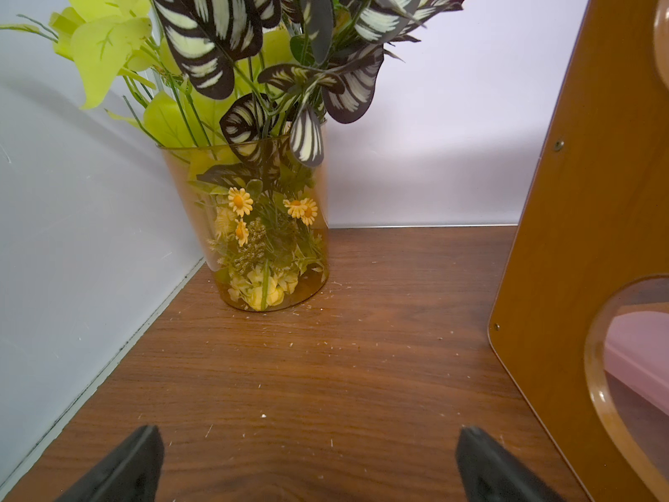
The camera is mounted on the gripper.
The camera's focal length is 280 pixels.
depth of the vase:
28.1 cm
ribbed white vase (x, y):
not visible
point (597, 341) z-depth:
15.7 cm
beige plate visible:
no
